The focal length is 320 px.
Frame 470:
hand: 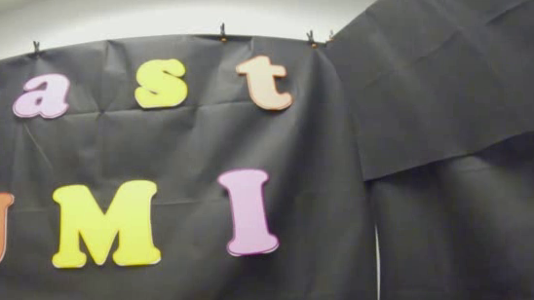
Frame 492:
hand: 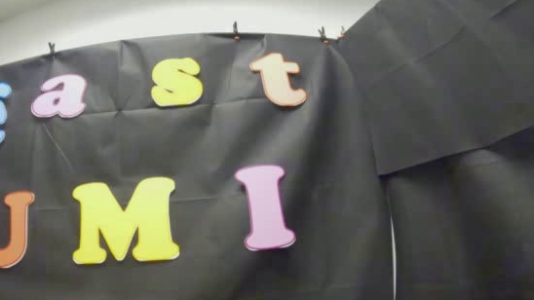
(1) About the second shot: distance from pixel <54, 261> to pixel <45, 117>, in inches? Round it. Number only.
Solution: 25
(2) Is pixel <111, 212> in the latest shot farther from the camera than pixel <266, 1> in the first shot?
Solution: No
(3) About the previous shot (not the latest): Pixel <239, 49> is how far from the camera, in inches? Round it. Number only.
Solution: 53
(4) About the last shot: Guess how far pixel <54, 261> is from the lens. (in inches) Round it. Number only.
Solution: 31
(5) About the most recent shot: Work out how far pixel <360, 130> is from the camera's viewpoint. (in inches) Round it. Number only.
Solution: 47
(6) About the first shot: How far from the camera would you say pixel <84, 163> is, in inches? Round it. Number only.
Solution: 37
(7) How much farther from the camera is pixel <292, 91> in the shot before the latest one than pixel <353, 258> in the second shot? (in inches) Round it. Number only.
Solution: 11
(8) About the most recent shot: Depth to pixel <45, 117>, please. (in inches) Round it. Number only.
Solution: 39
